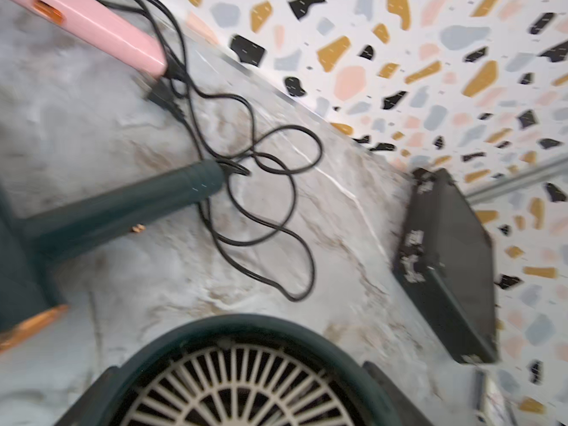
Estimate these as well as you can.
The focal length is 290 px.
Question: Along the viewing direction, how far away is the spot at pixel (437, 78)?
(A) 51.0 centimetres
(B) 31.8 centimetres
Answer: A

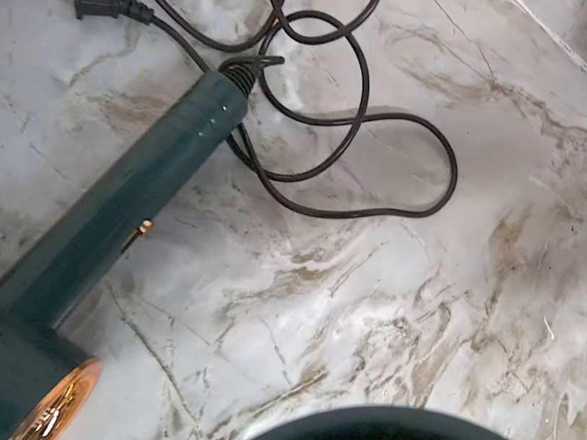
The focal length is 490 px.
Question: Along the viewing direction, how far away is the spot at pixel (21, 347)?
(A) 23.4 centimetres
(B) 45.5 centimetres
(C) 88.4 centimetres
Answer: A

